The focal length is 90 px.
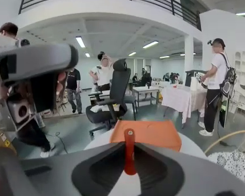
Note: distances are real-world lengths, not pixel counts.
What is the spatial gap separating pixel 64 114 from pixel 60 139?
4.247 ft

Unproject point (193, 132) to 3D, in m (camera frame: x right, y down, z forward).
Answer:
(1.173, 0.574, 1.096)

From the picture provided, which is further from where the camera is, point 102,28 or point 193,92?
point 102,28

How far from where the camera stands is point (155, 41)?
3180 millimetres

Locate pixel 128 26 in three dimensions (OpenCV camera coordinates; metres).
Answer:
(0.154, -2.465, 2.502)

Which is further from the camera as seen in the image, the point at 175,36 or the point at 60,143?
the point at 175,36

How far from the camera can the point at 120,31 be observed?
2826mm

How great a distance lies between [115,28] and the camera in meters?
2.647

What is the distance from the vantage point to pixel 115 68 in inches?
52.87

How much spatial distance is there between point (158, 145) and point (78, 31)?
3640mm

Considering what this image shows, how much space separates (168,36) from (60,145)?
4948 millimetres

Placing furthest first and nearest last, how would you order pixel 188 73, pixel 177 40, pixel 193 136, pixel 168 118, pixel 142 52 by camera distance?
pixel 142 52, pixel 177 40, pixel 188 73, pixel 168 118, pixel 193 136

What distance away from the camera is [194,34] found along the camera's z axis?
6.863ft

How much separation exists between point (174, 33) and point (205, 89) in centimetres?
262.2

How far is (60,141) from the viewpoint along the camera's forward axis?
1.263m

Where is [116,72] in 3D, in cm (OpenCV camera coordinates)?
(-9.6, -41.5, 137.3)

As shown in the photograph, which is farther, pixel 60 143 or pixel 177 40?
pixel 177 40

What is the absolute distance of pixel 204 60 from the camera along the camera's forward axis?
2.356 meters

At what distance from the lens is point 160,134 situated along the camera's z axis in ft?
0.916

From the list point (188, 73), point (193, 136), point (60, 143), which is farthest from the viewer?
point (188, 73)

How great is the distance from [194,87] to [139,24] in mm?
2639

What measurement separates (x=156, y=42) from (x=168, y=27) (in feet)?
4.072

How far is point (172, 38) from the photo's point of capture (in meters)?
3.083
